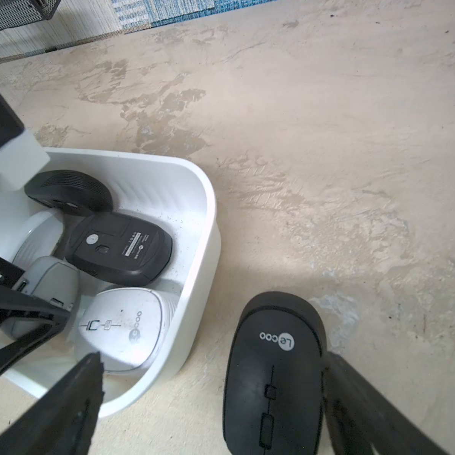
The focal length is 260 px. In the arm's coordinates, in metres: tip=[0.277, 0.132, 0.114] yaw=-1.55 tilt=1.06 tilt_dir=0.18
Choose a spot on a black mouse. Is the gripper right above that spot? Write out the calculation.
Black mouse: pixel (274, 374)
Spot straight below the gripper: (245, 383)
Error right in the picture ≈ 0.018 m
Error up in the picture ≈ 0.004 m
Picture right, in the arm's axes = (cos(yaw), sin(yaw)) = (cos(-1.55), sin(-1.55)) = (0.021, -1.000)
Picture up, in the arm's axes = (-sin(yaw), cos(yaw)) = (1.000, 0.021)
Move = error right × picture right + error up × picture up = 0.018 × (0.021, -1.000) + 0.004 × (1.000, 0.021) = (0.004, -0.018) m
New position = tip + move = (0.277, 0.132) + (0.004, -0.018) = (0.281, 0.114) m
Length of the move = √(0.004² + (-0.018)²) = 0.018 m
Lined up (within 0.02 m)? 0.018 < 0.02, so yes
